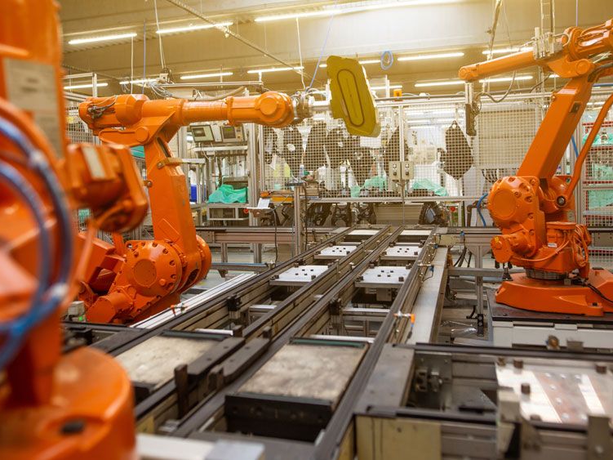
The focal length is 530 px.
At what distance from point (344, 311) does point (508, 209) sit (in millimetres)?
1581

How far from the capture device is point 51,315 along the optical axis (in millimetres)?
869

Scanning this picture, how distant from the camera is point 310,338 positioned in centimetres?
219

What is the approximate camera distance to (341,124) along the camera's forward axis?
25.8 feet

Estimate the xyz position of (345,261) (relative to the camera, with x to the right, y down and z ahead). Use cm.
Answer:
(30, 24, 403)

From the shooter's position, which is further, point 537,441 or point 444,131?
point 444,131

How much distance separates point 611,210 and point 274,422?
6.89 meters

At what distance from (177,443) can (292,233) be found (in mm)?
5492

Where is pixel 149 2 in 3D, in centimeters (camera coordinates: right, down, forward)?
(-317, -460, 1062)

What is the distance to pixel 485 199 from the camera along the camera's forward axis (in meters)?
6.51

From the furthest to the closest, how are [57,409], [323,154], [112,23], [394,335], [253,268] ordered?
[112,23]
[323,154]
[253,268]
[394,335]
[57,409]

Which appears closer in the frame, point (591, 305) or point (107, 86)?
point (591, 305)

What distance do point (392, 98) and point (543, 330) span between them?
15.3 ft

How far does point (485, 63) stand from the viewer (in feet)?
14.2

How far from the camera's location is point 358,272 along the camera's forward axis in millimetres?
3655

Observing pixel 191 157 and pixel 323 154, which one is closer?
pixel 323 154

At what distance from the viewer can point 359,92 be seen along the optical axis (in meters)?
3.86

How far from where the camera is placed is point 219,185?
32.8ft

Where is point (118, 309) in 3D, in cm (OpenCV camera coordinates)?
(-143, 60, 401)

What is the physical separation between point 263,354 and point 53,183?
4.69ft

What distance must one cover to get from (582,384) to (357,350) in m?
0.77

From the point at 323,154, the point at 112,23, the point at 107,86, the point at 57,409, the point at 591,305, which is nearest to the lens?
the point at 57,409

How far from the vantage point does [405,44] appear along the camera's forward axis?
12.0 meters
